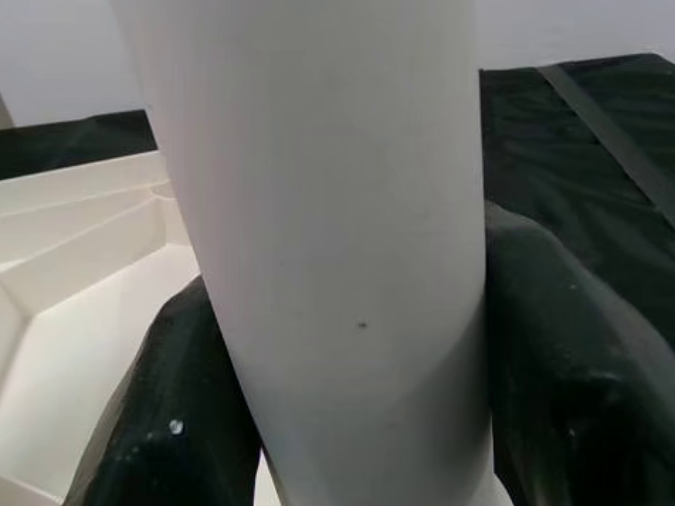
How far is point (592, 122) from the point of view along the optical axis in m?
0.467

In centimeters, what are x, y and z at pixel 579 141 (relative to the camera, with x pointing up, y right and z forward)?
(8.6, 18.5, 44.8)

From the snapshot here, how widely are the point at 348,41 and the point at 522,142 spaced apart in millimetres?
425

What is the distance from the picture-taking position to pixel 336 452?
7.1 centimetres

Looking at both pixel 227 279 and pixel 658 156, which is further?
pixel 658 156

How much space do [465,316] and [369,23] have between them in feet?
0.113

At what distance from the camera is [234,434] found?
0.070 m

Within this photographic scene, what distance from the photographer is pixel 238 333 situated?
6.6cm

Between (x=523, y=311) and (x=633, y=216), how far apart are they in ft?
1.103

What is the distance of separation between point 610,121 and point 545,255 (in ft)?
1.494

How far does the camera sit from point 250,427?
76 mm

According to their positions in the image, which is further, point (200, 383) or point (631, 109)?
point (631, 109)

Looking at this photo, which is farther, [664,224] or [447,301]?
[664,224]

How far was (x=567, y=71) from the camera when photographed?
1.782 feet

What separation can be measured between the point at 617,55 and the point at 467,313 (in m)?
0.569

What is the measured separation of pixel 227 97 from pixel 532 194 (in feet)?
1.162

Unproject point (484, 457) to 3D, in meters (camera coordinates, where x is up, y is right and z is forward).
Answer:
(-0.028, 0.020, 0.082)

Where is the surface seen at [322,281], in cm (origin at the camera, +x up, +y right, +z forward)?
(-0.3, -0.2, 5.9)

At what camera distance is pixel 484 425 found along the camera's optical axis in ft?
0.259

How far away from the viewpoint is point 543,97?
50.7cm

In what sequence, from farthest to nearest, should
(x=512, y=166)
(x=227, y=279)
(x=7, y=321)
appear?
(x=512, y=166) → (x=7, y=321) → (x=227, y=279)

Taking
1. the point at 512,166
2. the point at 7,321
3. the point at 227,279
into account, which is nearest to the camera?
the point at 227,279

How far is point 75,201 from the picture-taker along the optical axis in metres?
0.332
